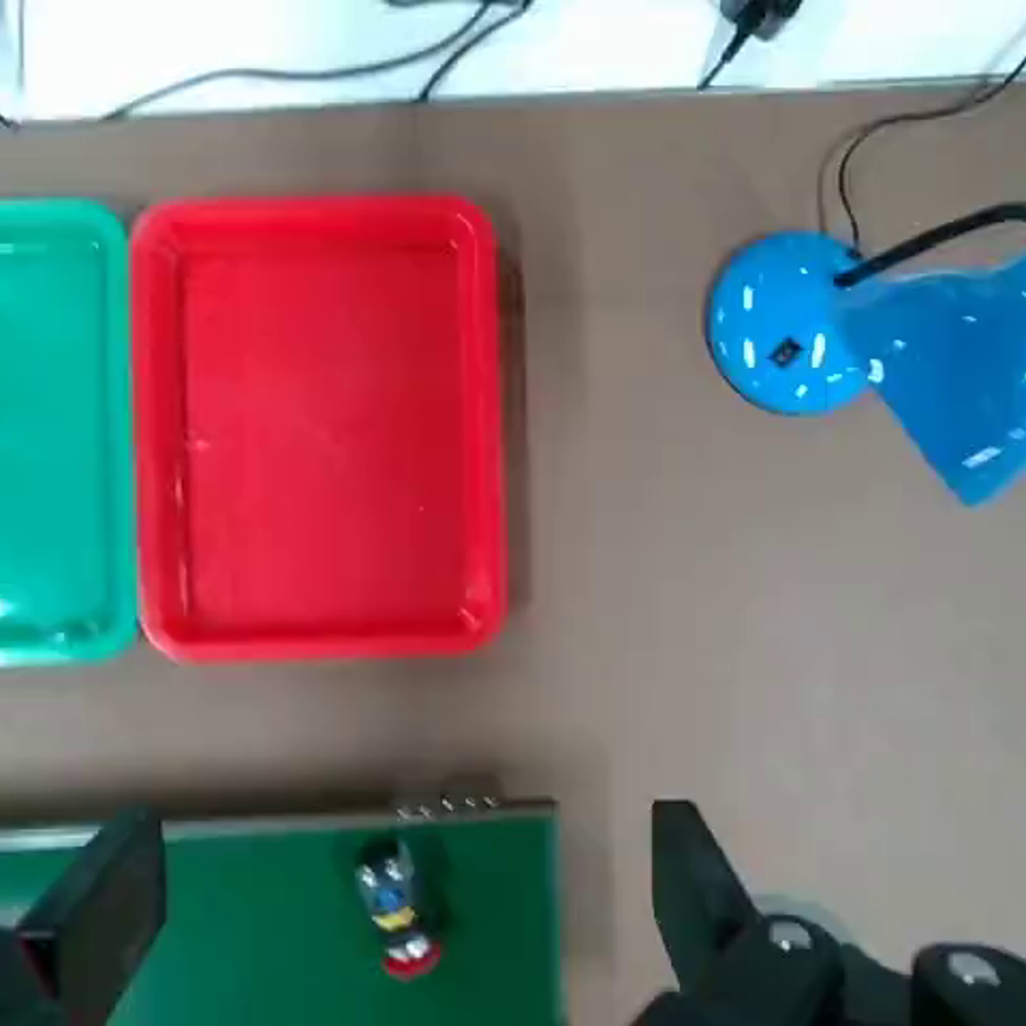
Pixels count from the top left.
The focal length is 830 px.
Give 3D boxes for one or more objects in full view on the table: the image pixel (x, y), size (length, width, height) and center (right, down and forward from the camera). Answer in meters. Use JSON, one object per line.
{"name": "red plastic tray", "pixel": [319, 441], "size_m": [0.327, 0.259, 0.033], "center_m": [-0.141, -0.062, 0.602]}

